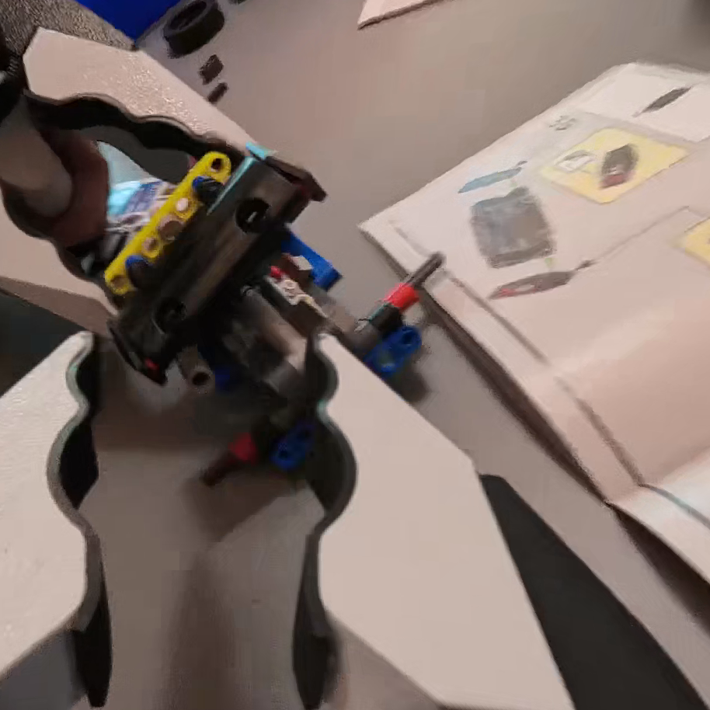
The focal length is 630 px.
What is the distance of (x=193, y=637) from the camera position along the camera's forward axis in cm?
16.9

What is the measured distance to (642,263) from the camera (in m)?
0.185

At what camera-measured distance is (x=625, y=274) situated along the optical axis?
0.605 feet

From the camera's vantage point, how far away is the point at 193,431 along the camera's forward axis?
21.7 centimetres

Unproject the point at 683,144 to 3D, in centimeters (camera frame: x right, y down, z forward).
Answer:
(8.6, -5.8, 21.0)

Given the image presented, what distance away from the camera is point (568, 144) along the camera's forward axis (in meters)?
0.235

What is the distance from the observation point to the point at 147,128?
0.200 meters

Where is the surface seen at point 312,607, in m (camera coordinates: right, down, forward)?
(-0.006, 0.029, 0.071)

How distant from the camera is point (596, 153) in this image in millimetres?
224

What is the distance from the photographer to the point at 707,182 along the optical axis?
196mm

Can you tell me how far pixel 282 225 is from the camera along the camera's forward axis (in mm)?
158
